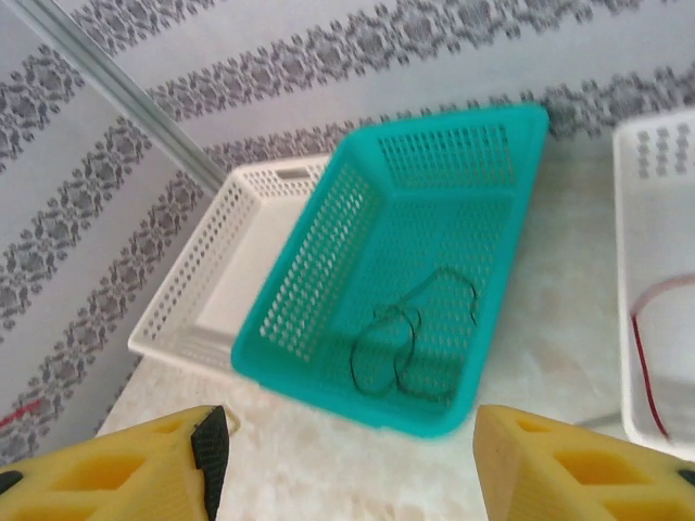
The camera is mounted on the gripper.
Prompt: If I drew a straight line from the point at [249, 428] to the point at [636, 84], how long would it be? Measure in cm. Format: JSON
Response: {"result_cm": 55.3}

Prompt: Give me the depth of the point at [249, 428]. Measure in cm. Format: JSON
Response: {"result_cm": 51.8}

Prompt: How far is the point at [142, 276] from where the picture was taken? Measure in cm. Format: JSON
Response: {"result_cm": 76.3}

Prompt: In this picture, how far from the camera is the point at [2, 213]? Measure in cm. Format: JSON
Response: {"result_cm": 59.5}

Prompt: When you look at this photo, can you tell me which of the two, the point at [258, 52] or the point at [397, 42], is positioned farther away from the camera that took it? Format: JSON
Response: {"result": "point at [258, 52]"}

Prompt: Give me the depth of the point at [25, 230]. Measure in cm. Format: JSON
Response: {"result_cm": 61.8}

